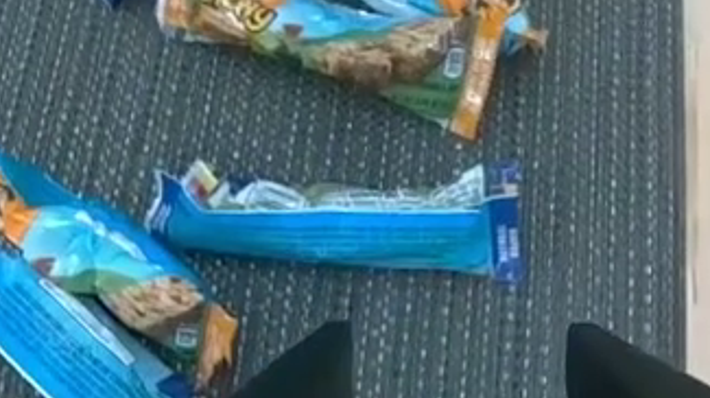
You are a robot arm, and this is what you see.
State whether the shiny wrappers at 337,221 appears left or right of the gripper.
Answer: left
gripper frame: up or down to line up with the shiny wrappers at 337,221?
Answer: down
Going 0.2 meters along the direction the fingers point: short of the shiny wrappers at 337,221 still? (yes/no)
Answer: no
